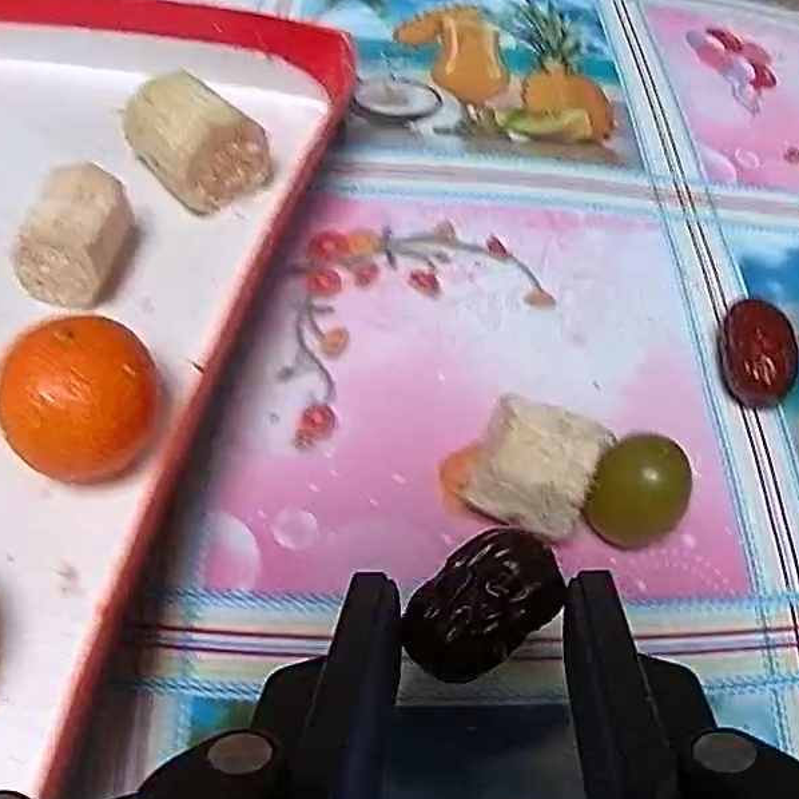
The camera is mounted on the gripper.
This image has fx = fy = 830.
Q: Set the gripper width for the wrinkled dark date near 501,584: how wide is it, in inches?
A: 0.6 inches
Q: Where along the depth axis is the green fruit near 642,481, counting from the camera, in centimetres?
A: 16.9 centimetres
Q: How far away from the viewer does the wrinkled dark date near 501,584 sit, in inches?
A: 4.7 inches
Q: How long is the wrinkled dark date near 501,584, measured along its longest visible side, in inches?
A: 1.0 inches
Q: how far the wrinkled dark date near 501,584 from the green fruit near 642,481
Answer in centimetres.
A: 6.0 centimetres
